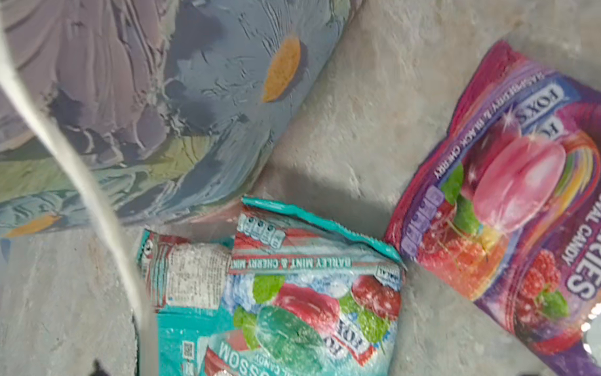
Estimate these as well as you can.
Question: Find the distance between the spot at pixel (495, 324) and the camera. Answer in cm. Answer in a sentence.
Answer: Looking through the camera, the spot at pixel (495, 324) is about 25.6 centimeters away.

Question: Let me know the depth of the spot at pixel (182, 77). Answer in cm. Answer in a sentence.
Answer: The range from the camera to the spot at pixel (182, 77) is 20.1 centimeters.

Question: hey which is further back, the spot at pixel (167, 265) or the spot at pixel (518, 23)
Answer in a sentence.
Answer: Of the spot at pixel (167, 265) and the spot at pixel (518, 23), the one farther from the camera is the spot at pixel (167, 265).

